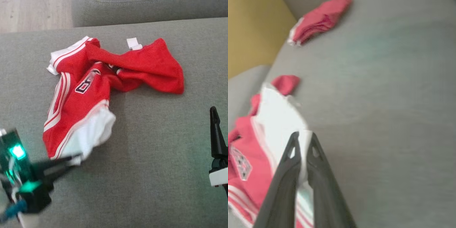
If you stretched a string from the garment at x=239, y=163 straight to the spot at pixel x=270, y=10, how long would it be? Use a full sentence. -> The garment at x=239, y=163 and the spot at pixel x=270, y=10 sit about 75.6 centimetres from each other.
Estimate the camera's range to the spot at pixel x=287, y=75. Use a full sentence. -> The estimated depth of the spot at pixel x=287, y=75 from the camera is 33.7 centimetres.
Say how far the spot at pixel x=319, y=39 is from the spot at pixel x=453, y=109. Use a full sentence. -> The spot at pixel x=319, y=39 and the spot at pixel x=453, y=109 are 35.2 centimetres apart.
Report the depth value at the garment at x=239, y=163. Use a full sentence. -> The garment at x=239, y=163 has a depth from the camera of 21.3 centimetres.
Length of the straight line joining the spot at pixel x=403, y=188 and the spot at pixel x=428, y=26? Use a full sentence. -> The distance separating the spot at pixel x=403, y=188 and the spot at pixel x=428, y=26 is roughly 27.5 centimetres.
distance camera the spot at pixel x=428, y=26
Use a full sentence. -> The spot at pixel x=428, y=26 is at a depth of 31.8 centimetres.
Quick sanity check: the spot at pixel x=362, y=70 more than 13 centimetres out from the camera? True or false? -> True
